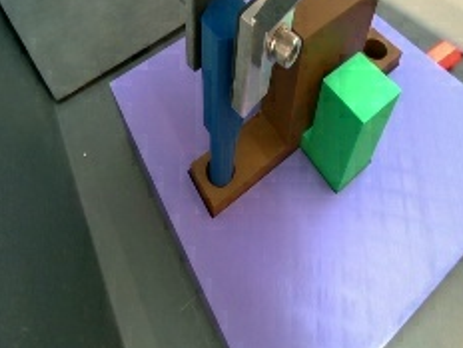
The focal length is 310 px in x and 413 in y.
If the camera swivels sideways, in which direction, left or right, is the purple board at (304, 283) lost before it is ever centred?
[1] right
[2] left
[2]

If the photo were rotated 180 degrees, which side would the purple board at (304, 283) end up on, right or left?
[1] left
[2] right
[1]

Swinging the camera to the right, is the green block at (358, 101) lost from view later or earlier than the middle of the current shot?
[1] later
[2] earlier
[1]

